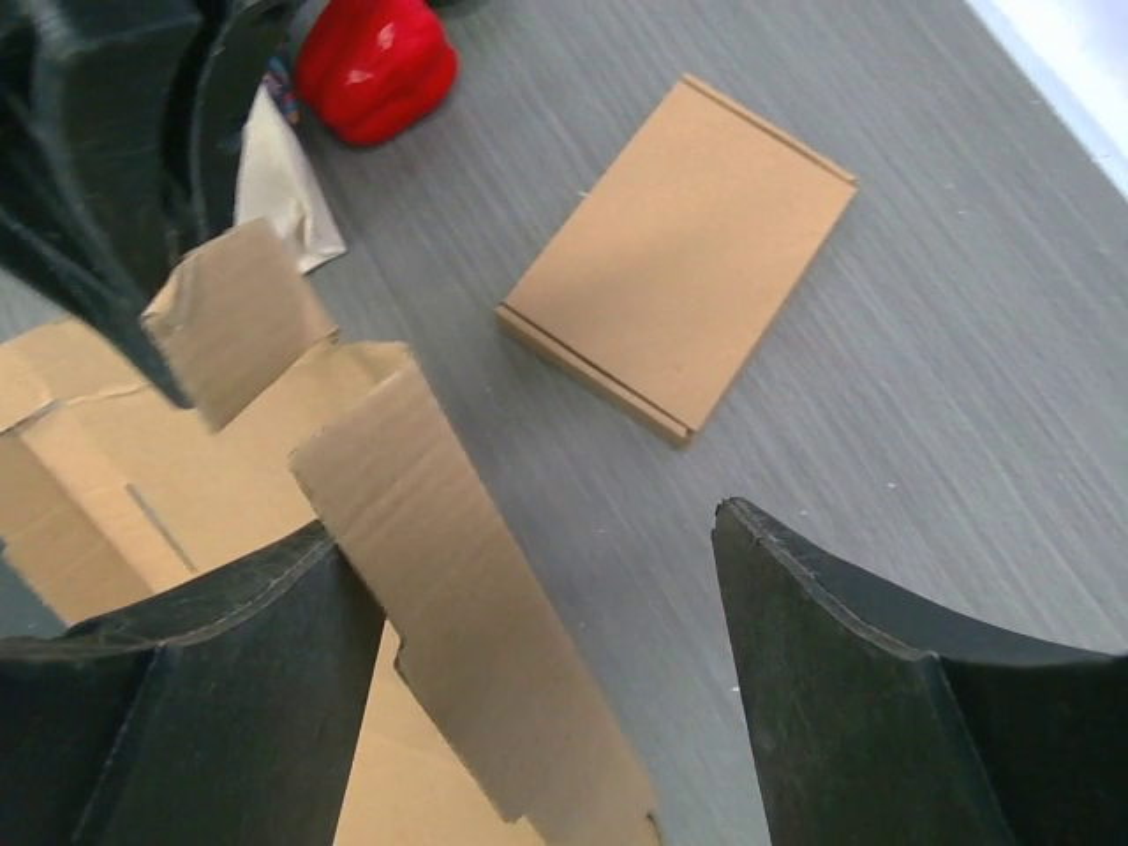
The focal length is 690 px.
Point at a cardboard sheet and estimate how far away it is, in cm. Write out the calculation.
Pixel: (660, 286)
Edges: (589, 194), (772, 316)
Size in the image = √((772 - 589)² + (316 - 194)²) = 220 px
Real size ≈ 13.0 cm
Distance = focal length · real size / size in the image = 690 · 13.0 / 220 = 40.8 cm
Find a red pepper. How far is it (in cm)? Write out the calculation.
Pixel: (378, 60)
Edges: (296, 73), (457, 73)
Size in the image = 457 - 296 = 161 px
Real size ≈ 9.7 cm
Distance = focal length · real size / size in the image = 690 · 9.7 / 161 = 41.6 cm
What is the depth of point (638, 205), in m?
0.41
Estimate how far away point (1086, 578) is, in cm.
40.3
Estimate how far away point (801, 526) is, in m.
0.40
